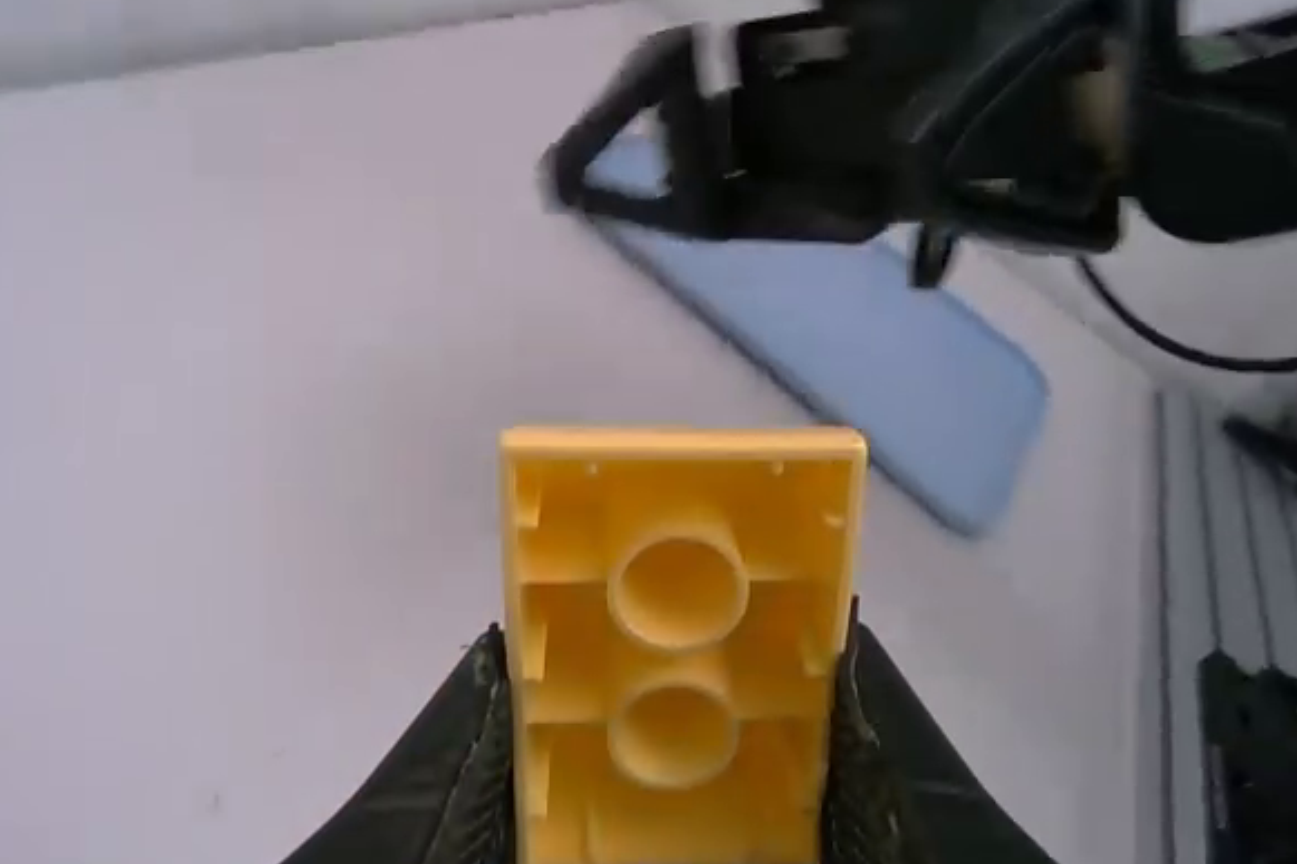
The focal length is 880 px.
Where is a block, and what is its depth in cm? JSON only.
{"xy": [677, 650], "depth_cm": 7.8}
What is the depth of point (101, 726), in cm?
26.2
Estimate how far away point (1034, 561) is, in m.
0.552
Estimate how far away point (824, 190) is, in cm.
25.1
